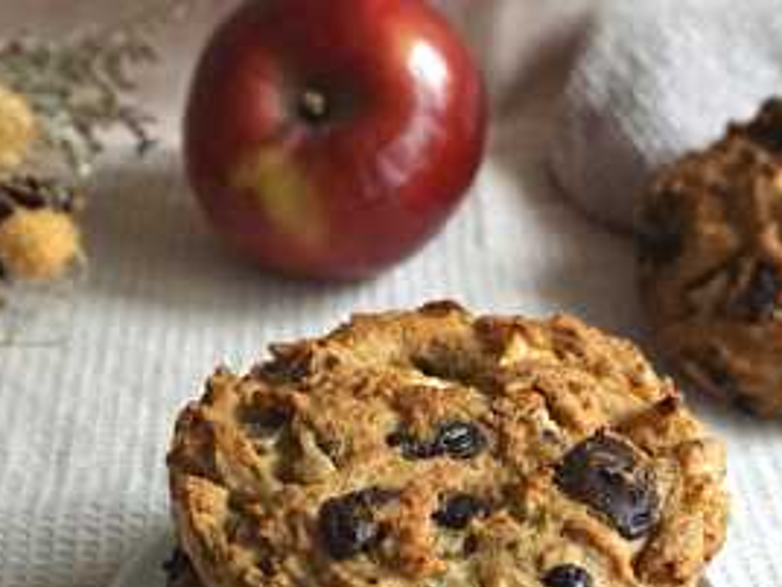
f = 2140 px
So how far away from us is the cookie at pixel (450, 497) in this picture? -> About 39.8 centimetres.
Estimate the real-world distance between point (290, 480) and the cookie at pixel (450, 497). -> roughly 3.1 centimetres
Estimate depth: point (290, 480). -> Close to 40.6 centimetres.
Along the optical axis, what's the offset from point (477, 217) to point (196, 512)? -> Depth difference is -22.1 centimetres.
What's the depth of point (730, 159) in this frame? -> Depth: 55.7 centimetres.
